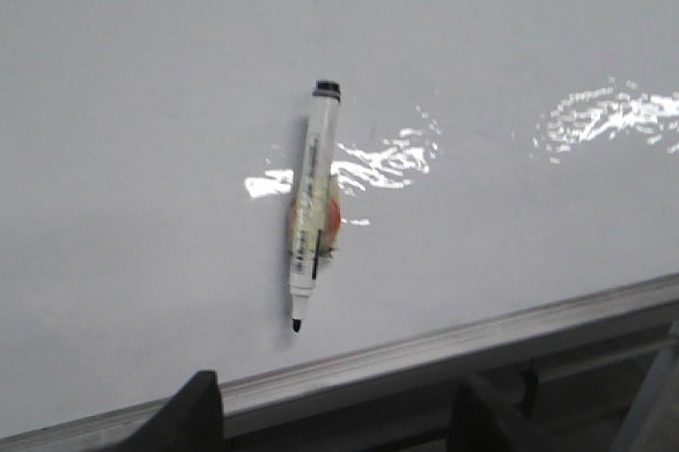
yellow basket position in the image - not in view
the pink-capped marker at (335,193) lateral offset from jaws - no pink-capped marker in view
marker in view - yes
